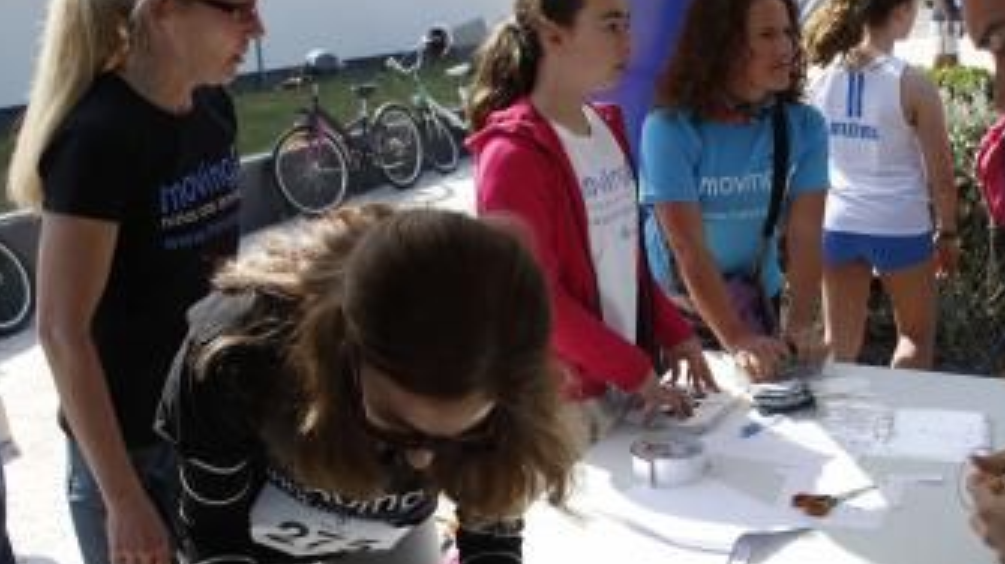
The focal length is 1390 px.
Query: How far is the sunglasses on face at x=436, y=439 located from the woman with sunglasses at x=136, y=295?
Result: Close to 0.7 meters.
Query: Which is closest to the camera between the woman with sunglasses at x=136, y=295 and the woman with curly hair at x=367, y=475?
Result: The woman with curly hair is closer.
